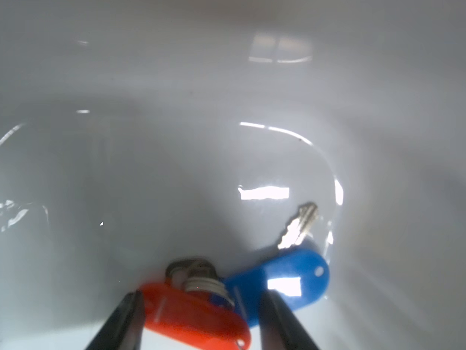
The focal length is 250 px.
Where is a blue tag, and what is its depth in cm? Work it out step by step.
Position in the image: (295, 273)
Opposite edges: (235, 304), (328, 266)
Size in pixels = √((328 − 235)² + (304 − 266)²) = 100 px
Actual size ≈ 4.0 cm
Distance = focal length × actual size / size in pixels = 250 × 4.0 / 100 = 10.0 cm
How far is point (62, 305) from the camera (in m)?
0.093
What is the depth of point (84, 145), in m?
0.079
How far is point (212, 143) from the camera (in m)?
0.083
